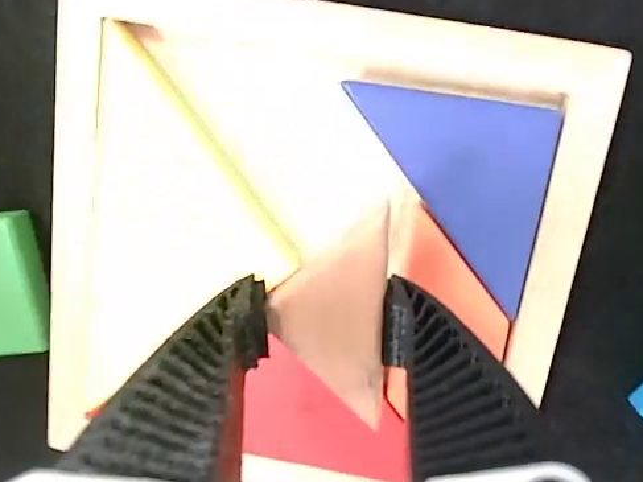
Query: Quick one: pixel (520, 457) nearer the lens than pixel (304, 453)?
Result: yes
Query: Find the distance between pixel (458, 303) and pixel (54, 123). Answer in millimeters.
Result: 107 mm
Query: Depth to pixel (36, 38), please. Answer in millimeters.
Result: 144 mm
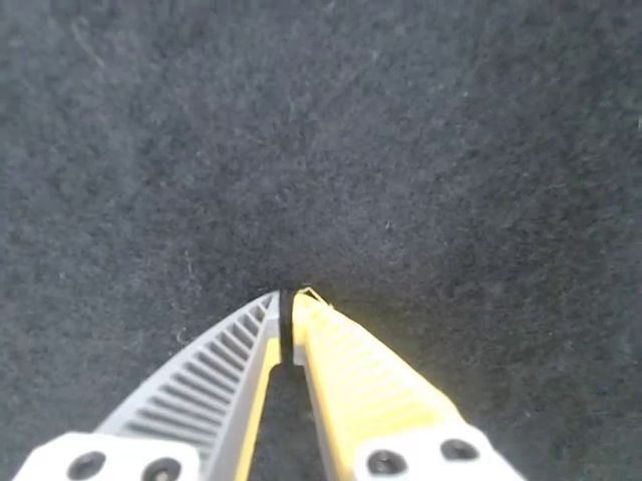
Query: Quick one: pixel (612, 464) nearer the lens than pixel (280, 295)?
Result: no
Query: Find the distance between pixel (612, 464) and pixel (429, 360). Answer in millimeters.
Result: 75 mm
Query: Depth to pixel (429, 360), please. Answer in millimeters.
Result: 121 mm
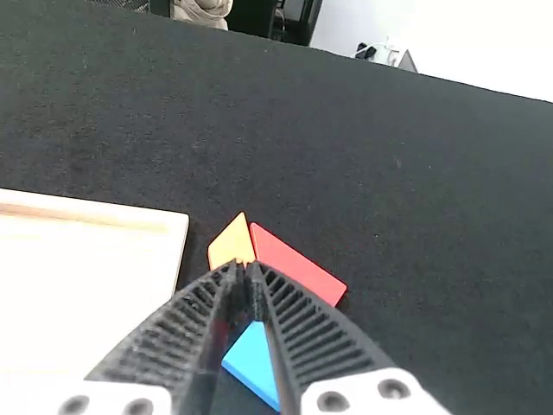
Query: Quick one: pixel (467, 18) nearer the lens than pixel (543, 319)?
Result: no
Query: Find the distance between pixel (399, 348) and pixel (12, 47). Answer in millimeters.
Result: 351 mm
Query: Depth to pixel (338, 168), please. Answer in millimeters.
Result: 284 mm
